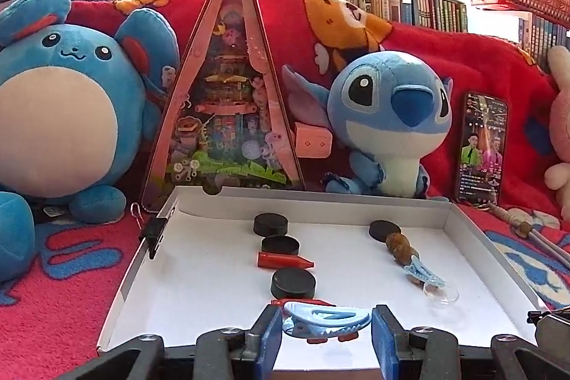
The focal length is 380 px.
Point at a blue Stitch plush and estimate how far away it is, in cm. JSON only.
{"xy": [388, 107], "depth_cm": 36.5}
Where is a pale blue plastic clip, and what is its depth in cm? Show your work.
Position in the image: (310, 322)
Edges: (324, 338), (327, 306)
Apparent size = √((327 − 324)² + (338 − 306)²) = 32 px
Actual size ≈ 1.4 cm
Distance from the camera = focal length × actual size ÷ apparent size = 380 × 1.4 ÷ 32 = 16.6 cm
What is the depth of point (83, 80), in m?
0.268
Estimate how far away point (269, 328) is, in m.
0.118
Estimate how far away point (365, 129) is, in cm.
38.1
